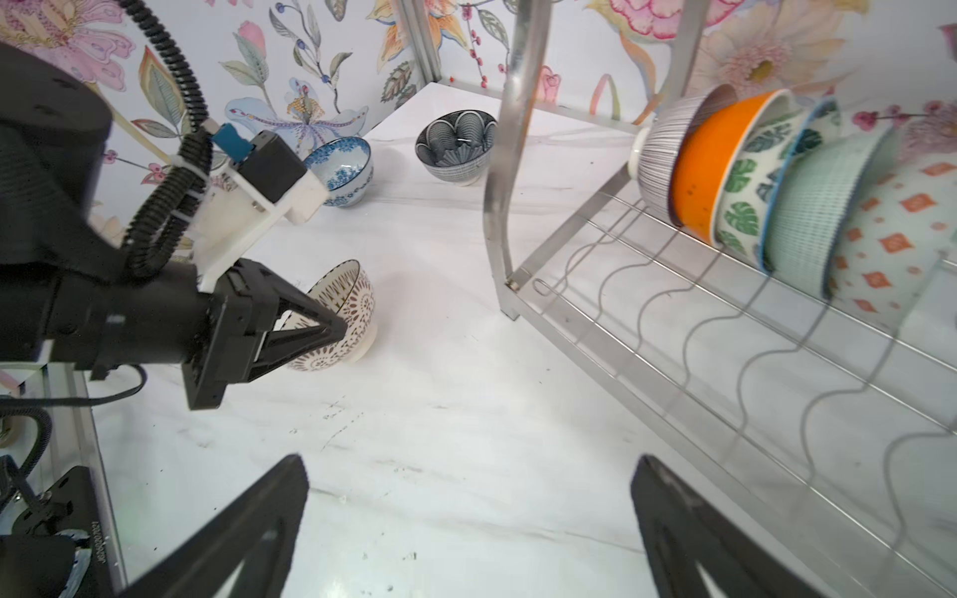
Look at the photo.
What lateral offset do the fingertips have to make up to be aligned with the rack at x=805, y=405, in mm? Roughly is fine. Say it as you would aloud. Right: two hundred fifty-nine millimetres
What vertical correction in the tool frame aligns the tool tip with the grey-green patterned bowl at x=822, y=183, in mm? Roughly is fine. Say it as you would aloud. Up: forty-five millimetres
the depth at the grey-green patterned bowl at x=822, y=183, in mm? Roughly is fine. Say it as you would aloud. Two hundred fourteen millimetres
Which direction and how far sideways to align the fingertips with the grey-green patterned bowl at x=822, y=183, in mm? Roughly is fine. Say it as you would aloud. Right: two hundred thirty-two millimetres
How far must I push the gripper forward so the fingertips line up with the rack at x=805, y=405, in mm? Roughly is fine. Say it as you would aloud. One hundred twenty-two millimetres
